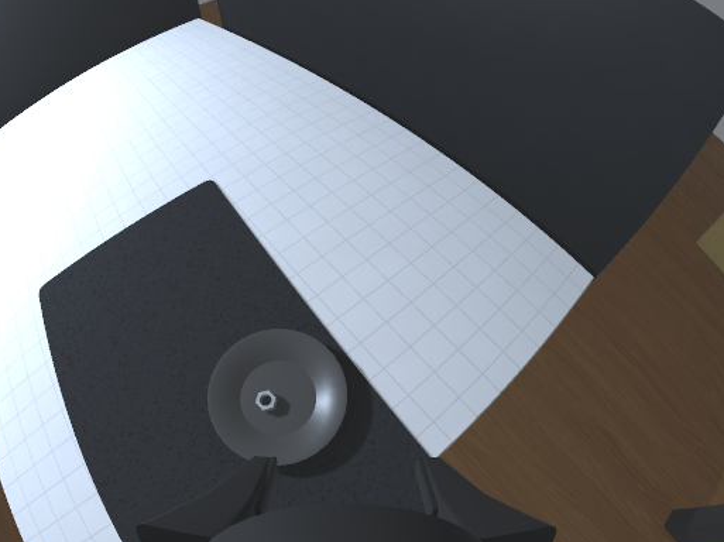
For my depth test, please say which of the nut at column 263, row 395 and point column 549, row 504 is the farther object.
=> Point column 549, row 504
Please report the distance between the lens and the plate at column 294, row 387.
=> 15.0 inches
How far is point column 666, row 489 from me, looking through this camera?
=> 39.7 inches
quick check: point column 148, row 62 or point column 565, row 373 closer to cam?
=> Point column 148, row 62
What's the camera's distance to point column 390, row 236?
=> 19.7 inches
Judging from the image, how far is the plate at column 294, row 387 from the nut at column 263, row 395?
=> 1.3 inches
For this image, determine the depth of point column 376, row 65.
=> 27.5 inches
